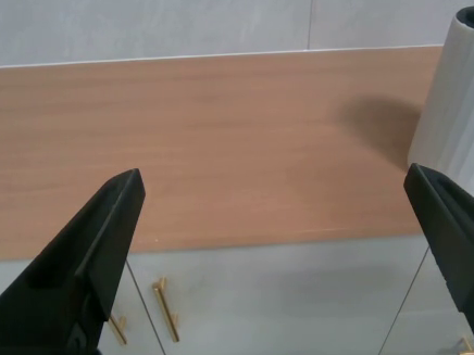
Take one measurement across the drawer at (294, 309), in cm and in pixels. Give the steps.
Real span ~ 38.8 cm
Edges: (153, 319), (400, 303)
Span in pixels = sqrt((400 - 153)**2 + (319 - 303)**2) = 248 px
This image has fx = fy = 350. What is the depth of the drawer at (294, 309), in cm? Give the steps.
Distance = focal length * real span / span in pixels = 350 * 38.8 / 248 = 54.8 cm
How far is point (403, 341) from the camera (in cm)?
67.0
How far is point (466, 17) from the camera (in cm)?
37.3
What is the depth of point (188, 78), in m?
0.730
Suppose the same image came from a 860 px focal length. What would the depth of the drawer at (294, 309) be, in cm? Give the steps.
Distance = focal length * real span / span in pixels = 860 * 38.8 / 248 = 134.5 cm
